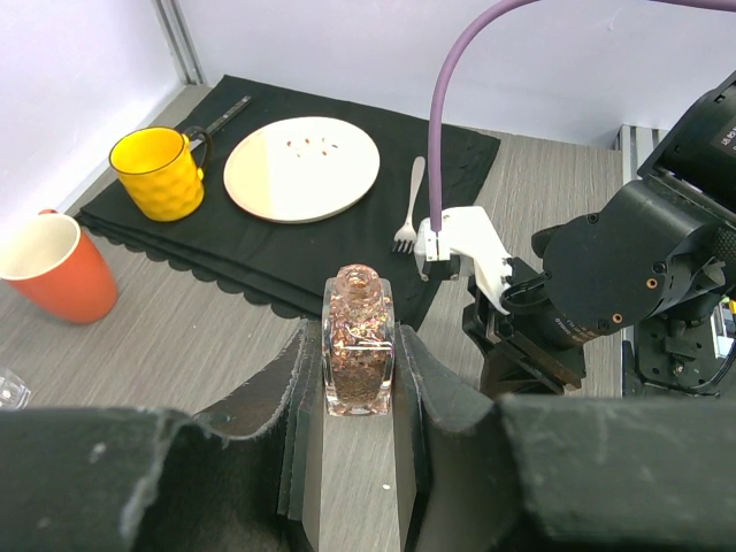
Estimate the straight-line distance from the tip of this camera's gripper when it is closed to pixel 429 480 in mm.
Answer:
84

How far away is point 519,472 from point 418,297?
17.80 inches

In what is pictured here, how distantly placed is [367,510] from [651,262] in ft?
0.966

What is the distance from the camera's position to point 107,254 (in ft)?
1.810

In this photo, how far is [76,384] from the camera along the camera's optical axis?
0.452 meters

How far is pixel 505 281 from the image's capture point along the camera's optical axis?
0.313 m

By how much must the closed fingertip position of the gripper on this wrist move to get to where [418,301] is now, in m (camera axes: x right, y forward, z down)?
(0.056, 0.334, 0.007)

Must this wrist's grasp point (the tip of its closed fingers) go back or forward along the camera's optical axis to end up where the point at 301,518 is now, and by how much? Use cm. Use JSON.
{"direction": "back", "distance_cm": 7.2}

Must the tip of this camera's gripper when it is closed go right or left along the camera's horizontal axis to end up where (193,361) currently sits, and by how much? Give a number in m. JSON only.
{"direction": "left", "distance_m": 0.176}

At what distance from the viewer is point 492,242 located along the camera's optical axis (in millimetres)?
312

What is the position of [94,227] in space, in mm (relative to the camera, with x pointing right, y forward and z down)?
(-353, 577, -66)

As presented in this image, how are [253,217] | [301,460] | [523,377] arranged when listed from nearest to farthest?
[301,460] → [523,377] → [253,217]

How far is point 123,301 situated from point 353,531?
13.89 inches

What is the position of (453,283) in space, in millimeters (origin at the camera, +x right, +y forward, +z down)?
(94, 504, 6)

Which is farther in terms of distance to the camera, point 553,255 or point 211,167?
point 211,167

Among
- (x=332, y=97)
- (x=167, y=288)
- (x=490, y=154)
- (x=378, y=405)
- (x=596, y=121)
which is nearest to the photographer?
(x=378, y=405)

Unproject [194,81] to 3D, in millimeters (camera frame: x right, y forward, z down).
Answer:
(-318, 817, -360)

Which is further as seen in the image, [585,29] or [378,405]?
[585,29]

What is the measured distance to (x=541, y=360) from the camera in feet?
1.018

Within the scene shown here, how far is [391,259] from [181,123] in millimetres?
418

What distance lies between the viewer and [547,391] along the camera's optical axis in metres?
0.342

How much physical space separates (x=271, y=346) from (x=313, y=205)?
19.4cm

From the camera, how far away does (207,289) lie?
0.515 m

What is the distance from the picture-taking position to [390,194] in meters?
0.581

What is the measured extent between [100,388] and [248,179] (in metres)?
0.307

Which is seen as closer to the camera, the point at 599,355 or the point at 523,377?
the point at 523,377

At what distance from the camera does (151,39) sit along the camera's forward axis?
0.720 m
